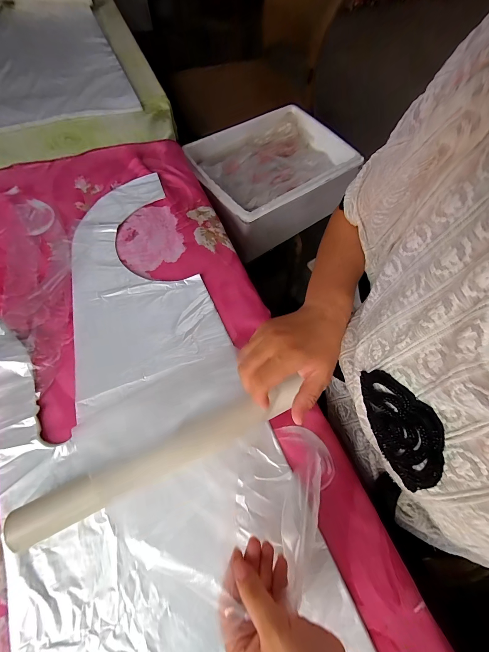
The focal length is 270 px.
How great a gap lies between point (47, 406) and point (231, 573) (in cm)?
28.2

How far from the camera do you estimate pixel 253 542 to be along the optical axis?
249 millimetres

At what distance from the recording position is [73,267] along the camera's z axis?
0.418 meters

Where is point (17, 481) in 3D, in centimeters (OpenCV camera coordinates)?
(-25.1, 17.2, 30.3)

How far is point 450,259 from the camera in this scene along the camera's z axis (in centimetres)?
19.6

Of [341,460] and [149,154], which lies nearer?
[341,460]

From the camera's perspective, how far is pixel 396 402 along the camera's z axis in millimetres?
240

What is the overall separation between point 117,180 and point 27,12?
707 mm

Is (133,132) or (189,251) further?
(133,132)

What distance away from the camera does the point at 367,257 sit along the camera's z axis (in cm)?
33.4

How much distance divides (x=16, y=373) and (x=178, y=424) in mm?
221

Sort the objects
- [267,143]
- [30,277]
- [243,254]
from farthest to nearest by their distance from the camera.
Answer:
[267,143] > [243,254] > [30,277]

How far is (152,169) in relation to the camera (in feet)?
1.701

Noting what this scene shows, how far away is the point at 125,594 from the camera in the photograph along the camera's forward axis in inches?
10.75

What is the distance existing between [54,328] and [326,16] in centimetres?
101.6

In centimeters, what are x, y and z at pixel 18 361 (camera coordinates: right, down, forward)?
(-29.1, 4.6, 35.3)

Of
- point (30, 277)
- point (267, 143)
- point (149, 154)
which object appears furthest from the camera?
point (267, 143)

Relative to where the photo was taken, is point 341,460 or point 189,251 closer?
point 341,460

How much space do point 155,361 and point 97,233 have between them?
247 mm

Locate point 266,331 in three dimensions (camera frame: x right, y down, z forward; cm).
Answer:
(2.1, 0.5, 26.4)

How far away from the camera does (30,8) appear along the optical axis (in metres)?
0.735

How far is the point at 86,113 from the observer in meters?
0.556

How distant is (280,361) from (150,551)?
19.0 cm
